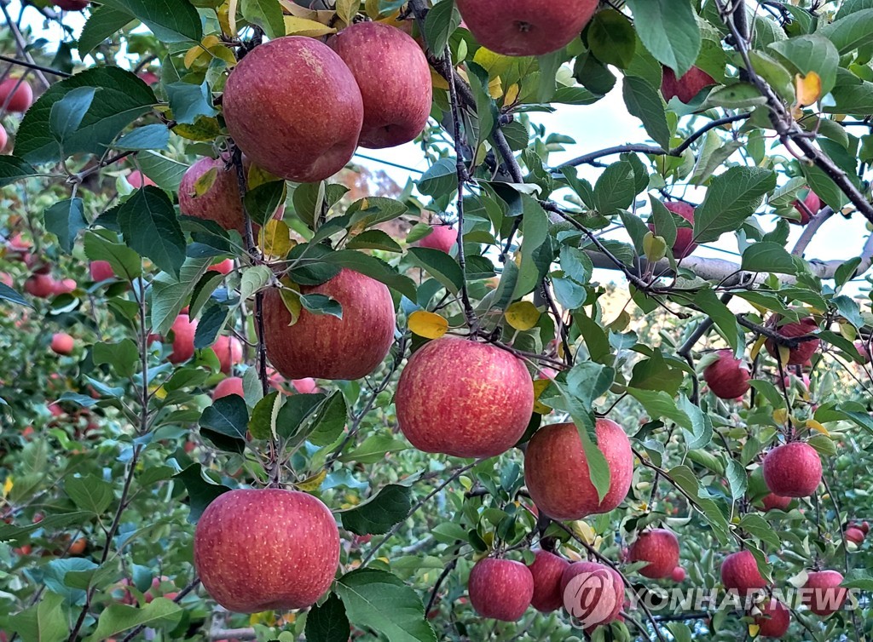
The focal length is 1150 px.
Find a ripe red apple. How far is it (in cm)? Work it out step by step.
Location: (294, 109)
Edges: (257, 48), (332, 174)
Size in pixels = √((332 - 257)² + (174 - 48)²) = 147 px
True size ≈ 8.5 cm
Distance = focal length · true size / size in pixels = 1150 · 8.5 / 147 = 66.5 cm
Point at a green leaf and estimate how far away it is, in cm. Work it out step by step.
Location: (378, 511)
Edges: (343, 528), (411, 495)
Size in pixels = √((411 - 343)² + (528 - 495)²) = 76 px
True size ≈ 5.2 cm
Distance = focal length · true size / size in pixels = 1150 · 5.2 / 76 = 78.7 cm
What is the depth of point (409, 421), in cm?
72.1
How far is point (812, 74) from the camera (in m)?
0.643
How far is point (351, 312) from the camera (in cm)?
76.9
